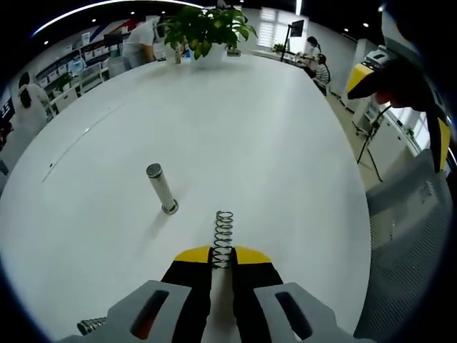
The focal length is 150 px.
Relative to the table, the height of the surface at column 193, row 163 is 0.0 centimetres.
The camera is 13.5 centimetres above the table.
